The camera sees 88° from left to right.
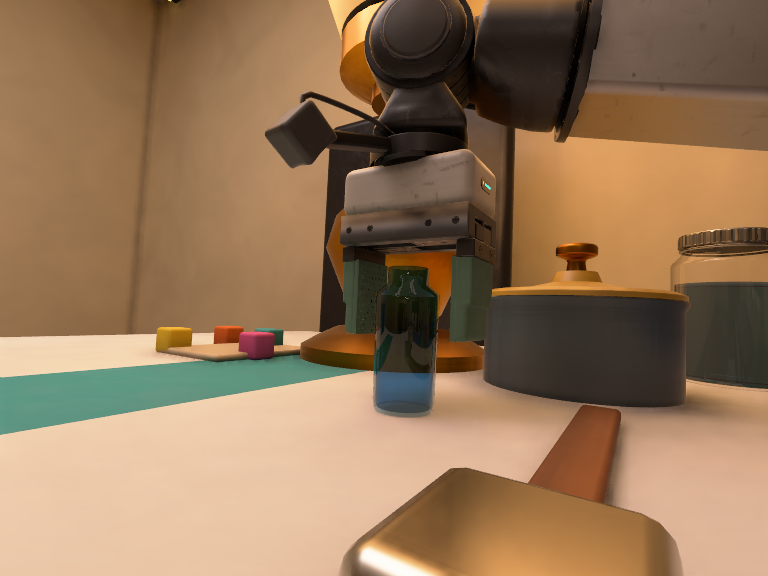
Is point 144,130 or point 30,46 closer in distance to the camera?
point 30,46

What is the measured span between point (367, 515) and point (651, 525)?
72 mm

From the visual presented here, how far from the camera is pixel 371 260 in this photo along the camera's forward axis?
0.295 m

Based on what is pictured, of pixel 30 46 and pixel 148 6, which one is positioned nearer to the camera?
pixel 30 46

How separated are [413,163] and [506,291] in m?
0.146

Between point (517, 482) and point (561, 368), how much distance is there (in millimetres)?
224

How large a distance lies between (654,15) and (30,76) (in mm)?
2543

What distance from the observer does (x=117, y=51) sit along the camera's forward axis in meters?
2.136

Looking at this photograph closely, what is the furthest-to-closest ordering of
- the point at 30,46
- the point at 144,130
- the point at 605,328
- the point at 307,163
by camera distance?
the point at 144,130 → the point at 30,46 → the point at 605,328 → the point at 307,163

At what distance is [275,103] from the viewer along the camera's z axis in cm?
169.0

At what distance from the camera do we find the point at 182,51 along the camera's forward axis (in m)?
2.133

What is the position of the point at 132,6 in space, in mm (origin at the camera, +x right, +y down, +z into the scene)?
(-1395, -1561, 2198)

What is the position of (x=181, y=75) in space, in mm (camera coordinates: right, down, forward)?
(-1082, -1136, 2119)

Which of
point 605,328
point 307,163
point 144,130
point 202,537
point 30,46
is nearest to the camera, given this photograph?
point 202,537

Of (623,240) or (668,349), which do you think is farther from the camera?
(623,240)

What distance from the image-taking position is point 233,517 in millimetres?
112

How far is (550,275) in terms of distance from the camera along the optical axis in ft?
3.422

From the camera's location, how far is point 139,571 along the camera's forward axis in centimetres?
8.8

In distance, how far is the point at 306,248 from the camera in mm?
1527

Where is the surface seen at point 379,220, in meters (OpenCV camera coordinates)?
(-0.003, -0.045, 0.261)

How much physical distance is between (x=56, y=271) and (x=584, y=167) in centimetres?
229.5

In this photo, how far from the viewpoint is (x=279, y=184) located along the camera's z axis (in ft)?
5.372

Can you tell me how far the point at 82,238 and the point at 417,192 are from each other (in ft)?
7.712
